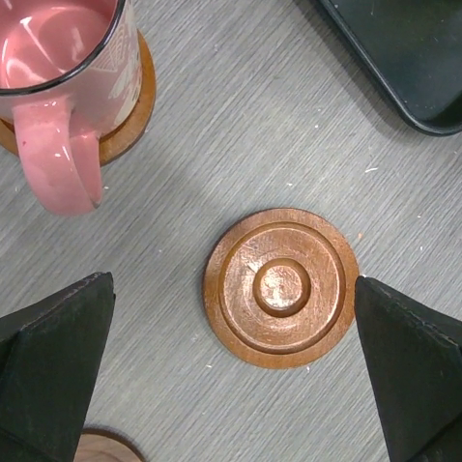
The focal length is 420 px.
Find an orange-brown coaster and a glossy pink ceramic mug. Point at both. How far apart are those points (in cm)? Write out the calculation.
Orange-brown coaster: at (280, 269), depth ~ 28.5 cm
Glossy pink ceramic mug: at (36, 55), depth ~ 24.6 cm
Offset in the image plane ~ 19.8 cm
Depth offset = 28.5 - 24.6 = 3.9 cm
Distance = sqrt(offset in the image plane**2 + depth offset**2) = sqrt(19.8**2 + 3.9**2) = 20.2 cm
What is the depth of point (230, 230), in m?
0.275
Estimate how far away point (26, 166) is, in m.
0.149
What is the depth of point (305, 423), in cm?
30.1
